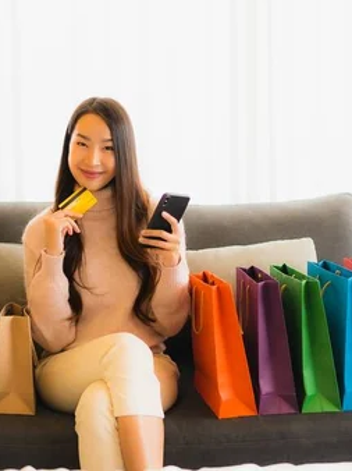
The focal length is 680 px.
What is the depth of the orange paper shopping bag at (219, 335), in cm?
167.6
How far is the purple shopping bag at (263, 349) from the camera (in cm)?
166.7
